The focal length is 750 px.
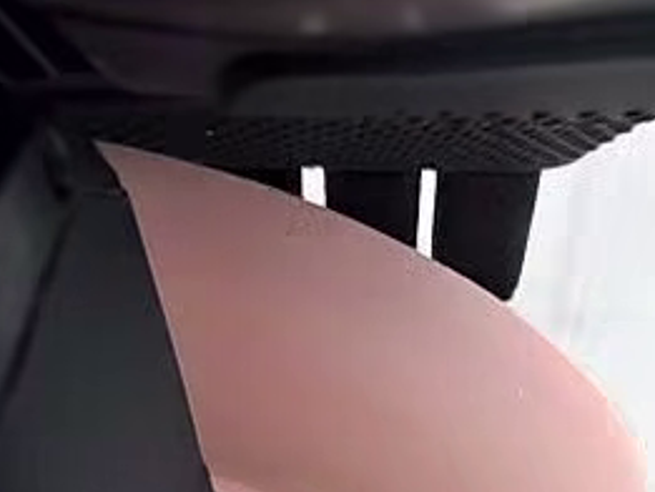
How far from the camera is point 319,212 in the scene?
0.301 feet

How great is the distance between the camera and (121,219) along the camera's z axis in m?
0.065

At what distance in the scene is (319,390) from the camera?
0.087 m

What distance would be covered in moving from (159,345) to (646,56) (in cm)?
4.9

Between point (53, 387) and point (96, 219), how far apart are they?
0.53 inches

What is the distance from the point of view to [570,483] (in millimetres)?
100

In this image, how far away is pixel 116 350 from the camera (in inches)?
2.48

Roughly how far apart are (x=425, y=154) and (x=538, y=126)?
0.045ft

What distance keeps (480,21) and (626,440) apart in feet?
0.251

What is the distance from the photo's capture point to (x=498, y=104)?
6.1 cm

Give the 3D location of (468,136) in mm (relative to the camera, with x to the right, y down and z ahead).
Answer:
(13, -10, 72)

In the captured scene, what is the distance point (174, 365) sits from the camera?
0.241 feet

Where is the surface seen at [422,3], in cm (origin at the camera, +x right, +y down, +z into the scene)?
(0.7, -1.7, 5.3)

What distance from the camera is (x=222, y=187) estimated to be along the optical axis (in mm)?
90

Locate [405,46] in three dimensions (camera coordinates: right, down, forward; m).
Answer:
(0.006, -0.014, 0.055)

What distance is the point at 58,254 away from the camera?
5.6cm
